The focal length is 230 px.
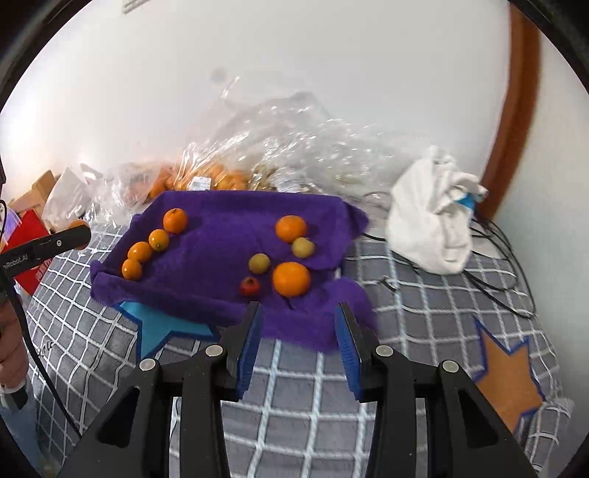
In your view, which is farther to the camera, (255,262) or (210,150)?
(210,150)

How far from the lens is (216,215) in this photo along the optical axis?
14.07 inches

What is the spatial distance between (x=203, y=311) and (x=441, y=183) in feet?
1.113

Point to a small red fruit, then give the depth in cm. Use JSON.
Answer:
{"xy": [250, 286], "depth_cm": 23.9}

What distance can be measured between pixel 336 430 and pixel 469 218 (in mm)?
355

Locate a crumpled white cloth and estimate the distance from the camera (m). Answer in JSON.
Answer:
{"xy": [434, 224], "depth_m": 0.243}

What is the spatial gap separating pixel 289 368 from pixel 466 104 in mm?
554

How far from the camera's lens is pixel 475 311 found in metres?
0.221

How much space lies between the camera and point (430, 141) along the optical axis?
1.236ft

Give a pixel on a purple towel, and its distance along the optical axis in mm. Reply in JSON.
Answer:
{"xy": [220, 235], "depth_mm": 323}

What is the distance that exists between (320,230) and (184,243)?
0.204m

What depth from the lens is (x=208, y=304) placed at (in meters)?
0.205

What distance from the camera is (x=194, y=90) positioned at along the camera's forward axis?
346 mm

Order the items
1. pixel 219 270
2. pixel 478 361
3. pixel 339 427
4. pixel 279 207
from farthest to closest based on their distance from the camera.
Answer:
pixel 279 207 → pixel 219 270 → pixel 478 361 → pixel 339 427

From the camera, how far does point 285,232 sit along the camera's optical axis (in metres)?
0.297

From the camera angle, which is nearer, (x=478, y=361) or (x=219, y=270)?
(x=478, y=361)

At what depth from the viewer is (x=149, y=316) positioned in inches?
8.87

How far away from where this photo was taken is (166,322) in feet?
0.730

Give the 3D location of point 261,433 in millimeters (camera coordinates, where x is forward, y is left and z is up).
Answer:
(146, 33, -158)

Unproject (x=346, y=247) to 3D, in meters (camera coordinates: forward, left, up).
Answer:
(0.262, -0.056, 0.004)
